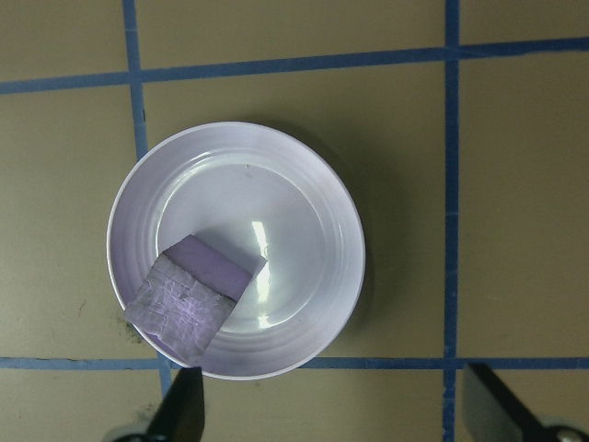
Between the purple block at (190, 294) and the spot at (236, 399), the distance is 5.0 inches.
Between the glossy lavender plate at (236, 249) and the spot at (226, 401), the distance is 5.4 inches.
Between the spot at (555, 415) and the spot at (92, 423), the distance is 15.8 inches.
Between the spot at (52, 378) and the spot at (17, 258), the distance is 4.5 inches.
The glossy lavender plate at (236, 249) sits 13.6 inches from the camera.
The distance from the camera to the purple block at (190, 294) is 11.7 inches.
